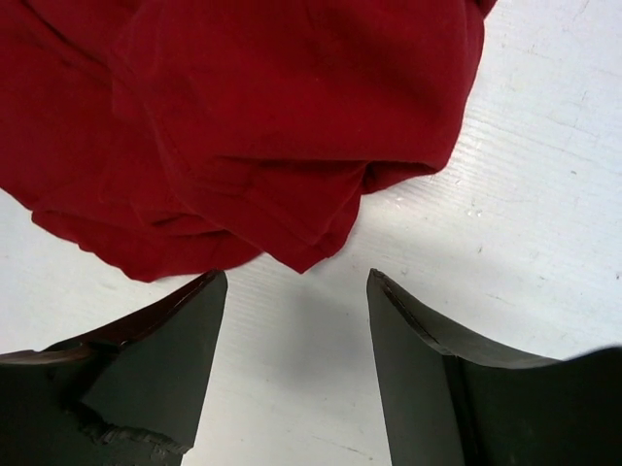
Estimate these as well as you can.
Tool tip moves 2 centimeters along its heading. Still short of the red cloth at pixel (185, 136) afterwards? Yes
How far to the side of the end effector does the red cloth at pixel (185, 136) lie? Reply in plain English. That's 4.2 centimeters to the left.
